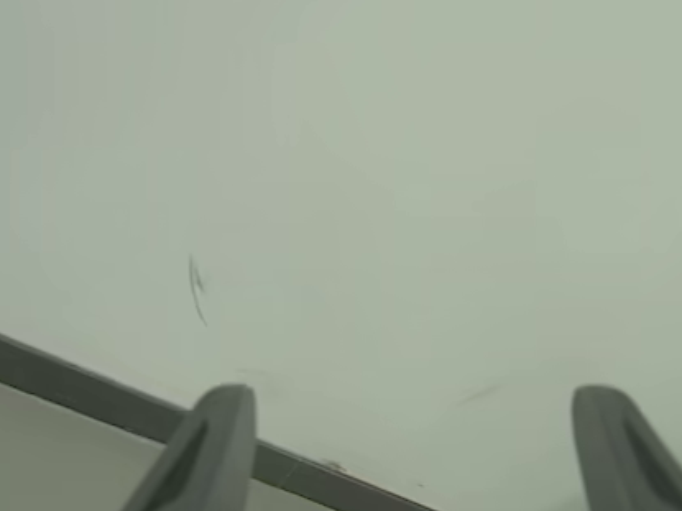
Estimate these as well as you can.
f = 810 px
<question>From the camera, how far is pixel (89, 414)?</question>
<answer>72.8 cm</answer>
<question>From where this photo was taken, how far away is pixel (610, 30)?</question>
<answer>52.8 cm</answer>
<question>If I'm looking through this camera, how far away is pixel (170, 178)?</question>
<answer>61.1 cm</answer>
